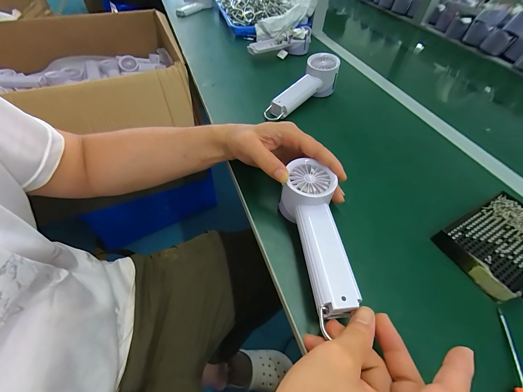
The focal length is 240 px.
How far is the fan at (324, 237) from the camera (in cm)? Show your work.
Edge pixels: (293, 160), (330, 340)
Physical span ≈ 20.6 cm
Span in the image = √((330 - 293)² + (340 - 160)²) = 184 px
Depth = focal length × physical span / span in the image = 240 × 20.6 / 184 = 26.9 cm
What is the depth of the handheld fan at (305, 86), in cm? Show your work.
Edge pixels: (331, 53), (273, 121)
Physical span ≈ 17.4 cm
Span in the image = √((331 - 273)² + (121 - 53)²) = 89 px
Depth = focal length × physical span / span in the image = 240 × 17.4 / 89 = 46.9 cm
